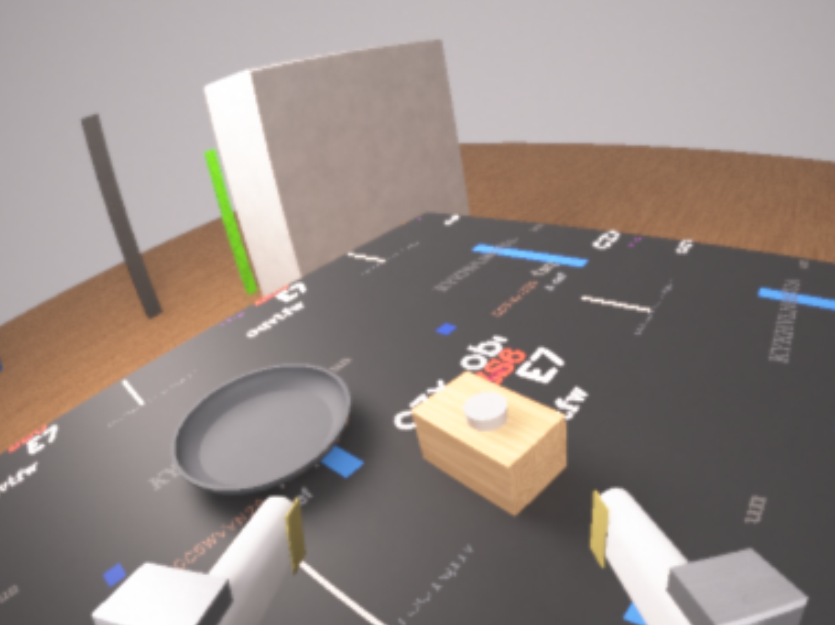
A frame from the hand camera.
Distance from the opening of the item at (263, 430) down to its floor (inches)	0.6
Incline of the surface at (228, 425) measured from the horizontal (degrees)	1
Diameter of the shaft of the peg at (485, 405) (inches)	0.9
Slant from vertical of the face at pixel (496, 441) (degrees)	88
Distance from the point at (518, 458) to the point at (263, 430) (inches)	7.8
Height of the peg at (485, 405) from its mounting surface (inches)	0.3
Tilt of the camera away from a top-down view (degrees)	62
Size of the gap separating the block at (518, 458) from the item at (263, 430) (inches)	2.1
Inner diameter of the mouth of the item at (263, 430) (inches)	5.2
